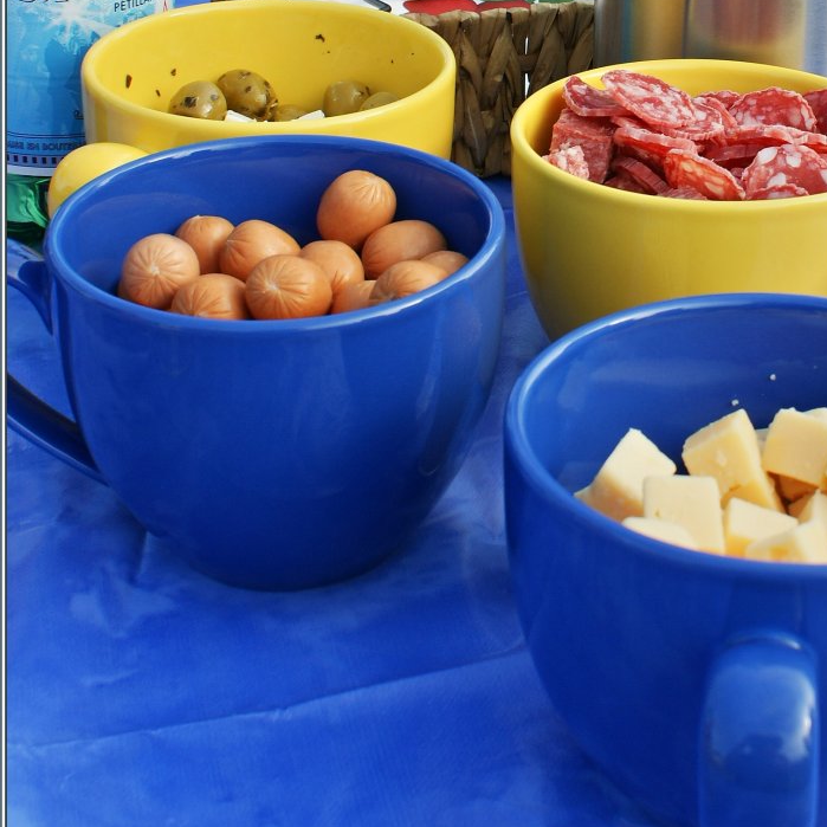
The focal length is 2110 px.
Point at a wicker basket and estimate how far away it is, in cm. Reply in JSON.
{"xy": [471, 38], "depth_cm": 74.6}
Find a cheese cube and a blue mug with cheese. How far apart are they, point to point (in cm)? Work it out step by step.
Cheese cube: at (626, 476), depth ≈ 50.3 cm
Blue mug with cheese: at (747, 633), depth ≈ 44.6 cm
Gap across the image ≈ 4.0 cm
Depth gap = 50.3 − 44.6 = 5.7 cm
Straight-line distance = √(gap across the image² + depth gap²) = √(4.0² + 5.7²) = 7.0 cm
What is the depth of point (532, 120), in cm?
64.7
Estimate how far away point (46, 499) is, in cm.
60.5
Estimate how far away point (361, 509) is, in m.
0.546
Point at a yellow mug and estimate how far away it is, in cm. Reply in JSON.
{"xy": [728, 237], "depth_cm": 58.3}
